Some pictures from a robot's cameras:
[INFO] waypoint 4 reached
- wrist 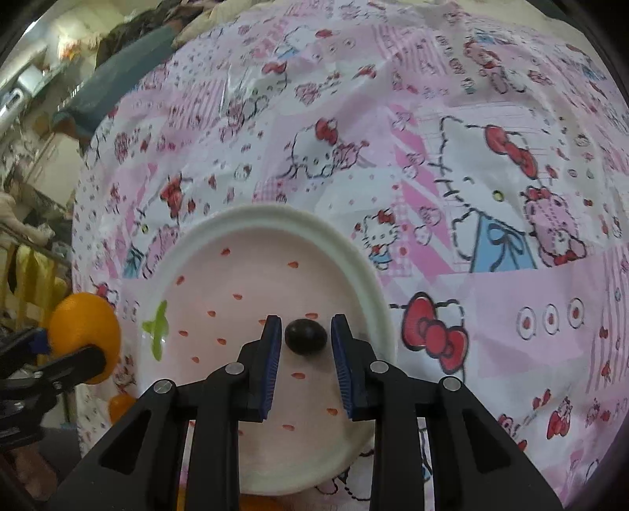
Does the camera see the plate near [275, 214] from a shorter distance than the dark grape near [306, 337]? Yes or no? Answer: no
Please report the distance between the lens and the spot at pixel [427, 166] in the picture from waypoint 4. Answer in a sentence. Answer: The spot at pixel [427, 166] in the picture from waypoint 4 sits about 15.4cm away.
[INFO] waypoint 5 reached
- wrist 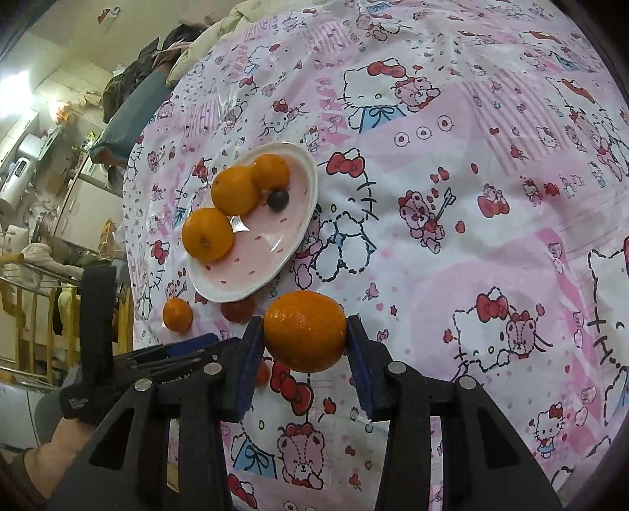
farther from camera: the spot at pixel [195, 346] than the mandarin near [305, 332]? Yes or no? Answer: yes
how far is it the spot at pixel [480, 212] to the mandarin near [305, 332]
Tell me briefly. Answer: approx 15.9cm
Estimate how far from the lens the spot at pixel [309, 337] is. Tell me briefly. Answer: About 10.1cm from the camera.
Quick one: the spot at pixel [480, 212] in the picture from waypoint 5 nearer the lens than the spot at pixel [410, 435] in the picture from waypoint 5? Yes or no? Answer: no
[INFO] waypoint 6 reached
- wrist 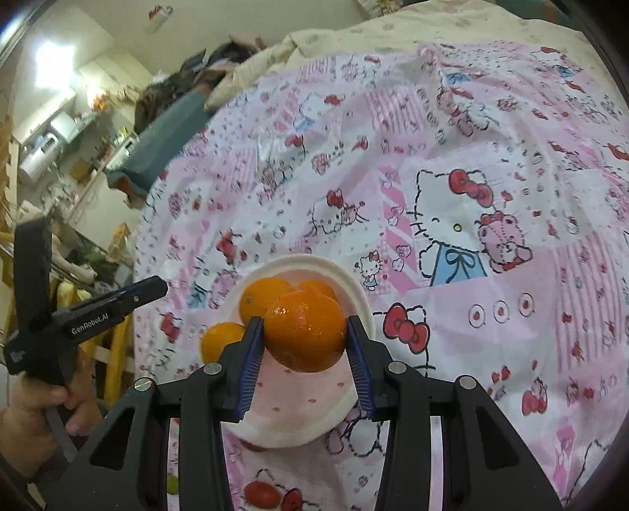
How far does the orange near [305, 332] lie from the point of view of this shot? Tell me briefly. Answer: Approximately 10.2cm.
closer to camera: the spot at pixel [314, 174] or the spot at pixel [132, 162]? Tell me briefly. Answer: The spot at pixel [314, 174], it seems.
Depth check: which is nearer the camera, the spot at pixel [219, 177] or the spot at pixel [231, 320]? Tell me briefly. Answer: The spot at pixel [231, 320].
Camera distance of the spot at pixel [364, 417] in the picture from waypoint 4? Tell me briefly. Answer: It's 6.6cm away.
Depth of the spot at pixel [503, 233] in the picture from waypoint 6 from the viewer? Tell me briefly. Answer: Somewhere near 16.0cm.
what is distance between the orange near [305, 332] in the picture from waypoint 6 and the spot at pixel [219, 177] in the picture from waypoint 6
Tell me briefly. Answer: 41.7cm or so.
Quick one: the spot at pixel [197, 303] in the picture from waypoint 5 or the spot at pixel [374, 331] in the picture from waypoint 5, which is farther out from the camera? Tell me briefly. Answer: The spot at pixel [197, 303] in the picture from waypoint 5.
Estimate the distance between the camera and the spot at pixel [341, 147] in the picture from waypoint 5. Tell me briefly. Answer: Approximately 22.7cm.
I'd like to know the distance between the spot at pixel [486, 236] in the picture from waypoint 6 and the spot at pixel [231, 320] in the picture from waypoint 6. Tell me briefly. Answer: 28.6cm or so.
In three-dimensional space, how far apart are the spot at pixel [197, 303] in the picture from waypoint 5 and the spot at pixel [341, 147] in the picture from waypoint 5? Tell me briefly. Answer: They're about 24.9cm apart.
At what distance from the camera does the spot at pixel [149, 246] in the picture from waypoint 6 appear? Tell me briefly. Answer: Roughly 42.9cm from the viewpoint.
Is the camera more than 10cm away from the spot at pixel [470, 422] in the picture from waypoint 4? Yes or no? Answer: no
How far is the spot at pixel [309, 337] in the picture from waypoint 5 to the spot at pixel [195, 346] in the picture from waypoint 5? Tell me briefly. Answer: Looks like 18.4cm.
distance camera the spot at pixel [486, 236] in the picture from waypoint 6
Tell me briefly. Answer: I'd say 17.2cm.
